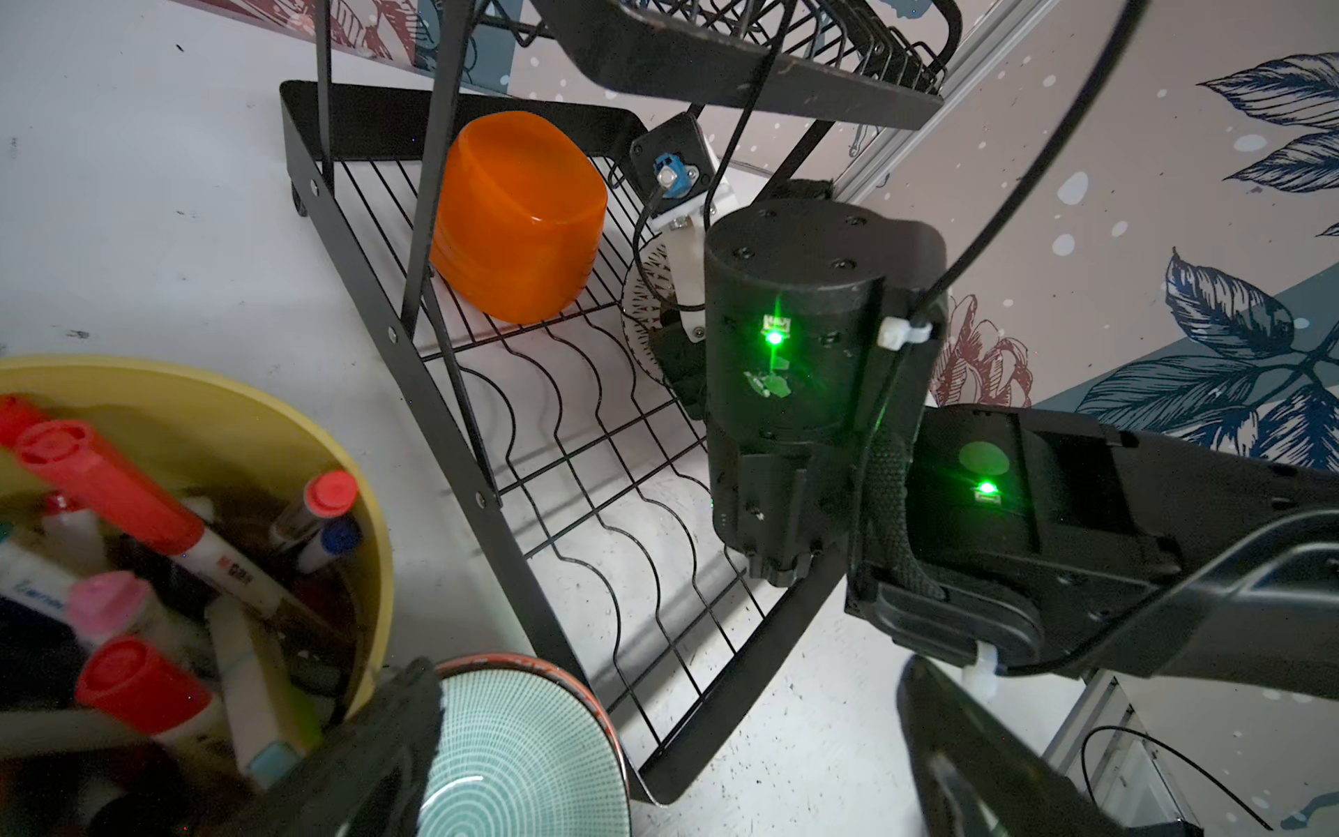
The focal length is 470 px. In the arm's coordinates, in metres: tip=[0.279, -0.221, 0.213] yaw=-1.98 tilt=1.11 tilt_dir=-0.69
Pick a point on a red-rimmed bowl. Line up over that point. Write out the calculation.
Red-rimmed bowl: at (579, 696)
Spot straight below the gripper: (499, 708)
Gap right in the image ~ 0.029 m
Gap up in the image ~ 0.004 m
Image right, in the arm's axes = (cos(yaw), sin(yaw)) = (cos(-1.98), sin(-1.98)) = (-0.398, -0.917)
Image up, in the arm's axes = (-sin(yaw), cos(yaw)) = (0.917, -0.398)
Move = gap right * image right + gap up * image up = 0.029 * (-0.398, -0.917) + 0.004 * (0.917, -0.398) = (-0.008, -0.028) m
New position = tip + move = (0.279, -0.221) + (-0.008, -0.028) = (0.271, -0.249) m
Length of the move = sqrt((-0.008)**2 + (-0.028)**2) = 0.029 m
Lined up before moving (within 0.02 m)? 0.029 >= 0.02, so no
